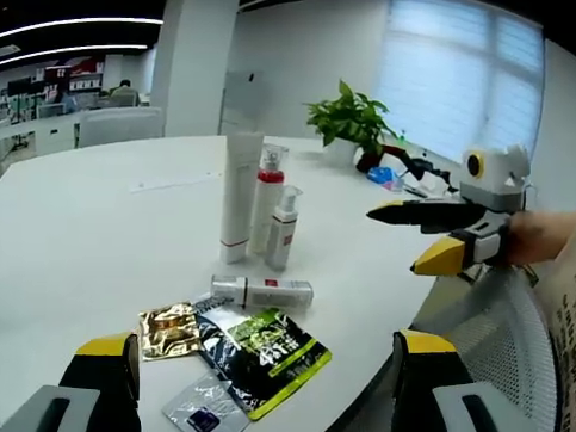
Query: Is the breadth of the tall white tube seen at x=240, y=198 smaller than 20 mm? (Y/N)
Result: N
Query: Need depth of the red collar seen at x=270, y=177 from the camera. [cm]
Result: approximately 34.3 cm
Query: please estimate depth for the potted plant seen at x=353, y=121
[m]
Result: approximately 0.898 m
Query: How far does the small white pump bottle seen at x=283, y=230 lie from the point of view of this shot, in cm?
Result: approximately 33.1 cm
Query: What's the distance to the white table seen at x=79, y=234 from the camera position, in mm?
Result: approximately 357 mm
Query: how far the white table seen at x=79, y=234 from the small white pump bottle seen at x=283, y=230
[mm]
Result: approximately 344 mm
